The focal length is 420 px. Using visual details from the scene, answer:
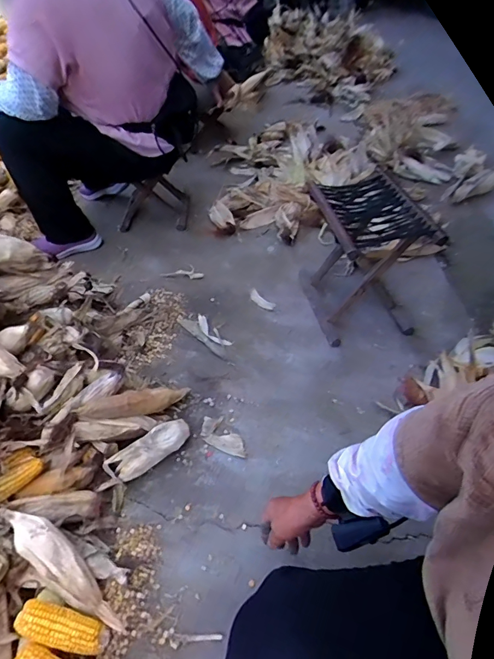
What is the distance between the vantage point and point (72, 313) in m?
1.037

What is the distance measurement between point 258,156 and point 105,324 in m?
1.270

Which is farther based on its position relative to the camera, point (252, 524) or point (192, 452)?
point (192, 452)

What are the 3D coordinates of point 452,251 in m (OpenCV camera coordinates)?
(0.746, -0.285, 1.513)

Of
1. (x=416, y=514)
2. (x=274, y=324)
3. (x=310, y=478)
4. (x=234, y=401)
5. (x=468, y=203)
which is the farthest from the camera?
(x=468, y=203)

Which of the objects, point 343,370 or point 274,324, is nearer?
point 343,370

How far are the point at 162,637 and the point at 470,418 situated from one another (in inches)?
27.17

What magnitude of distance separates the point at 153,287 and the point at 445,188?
1.688 m

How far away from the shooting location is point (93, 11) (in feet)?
3.186

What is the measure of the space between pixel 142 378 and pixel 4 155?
76.9 centimetres

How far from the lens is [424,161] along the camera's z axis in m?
2.296

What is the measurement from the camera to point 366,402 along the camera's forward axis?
1035 millimetres

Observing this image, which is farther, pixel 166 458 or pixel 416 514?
pixel 166 458

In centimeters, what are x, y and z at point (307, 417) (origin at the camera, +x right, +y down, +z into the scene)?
(14.9, 21.6, 101.9)

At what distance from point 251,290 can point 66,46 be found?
0.781m

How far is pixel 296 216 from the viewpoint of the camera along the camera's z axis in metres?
1.624

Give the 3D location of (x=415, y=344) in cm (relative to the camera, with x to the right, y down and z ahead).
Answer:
(48.5, 4.3, 120.2)

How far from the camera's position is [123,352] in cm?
110.9

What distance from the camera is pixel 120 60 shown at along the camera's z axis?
1.065m

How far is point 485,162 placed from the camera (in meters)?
2.366

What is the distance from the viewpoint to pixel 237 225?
155.7cm

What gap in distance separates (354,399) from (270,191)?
939 millimetres

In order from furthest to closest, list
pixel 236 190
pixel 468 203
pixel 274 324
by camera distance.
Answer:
1. pixel 468 203
2. pixel 236 190
3. pixel 274 324
